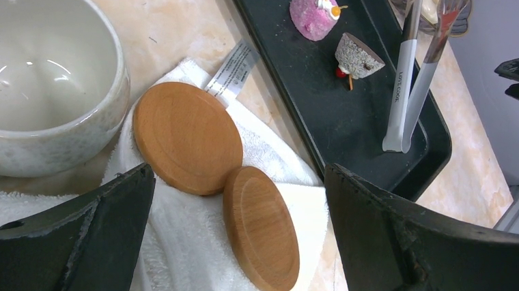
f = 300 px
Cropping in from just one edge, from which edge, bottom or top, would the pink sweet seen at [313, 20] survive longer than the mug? bottom
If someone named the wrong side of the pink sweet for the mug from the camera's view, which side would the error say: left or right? right
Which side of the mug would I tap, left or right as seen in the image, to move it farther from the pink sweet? right
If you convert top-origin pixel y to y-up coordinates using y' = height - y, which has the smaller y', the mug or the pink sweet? the mug
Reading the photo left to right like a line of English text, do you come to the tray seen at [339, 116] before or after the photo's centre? after
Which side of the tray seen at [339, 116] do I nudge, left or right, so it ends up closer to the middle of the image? right
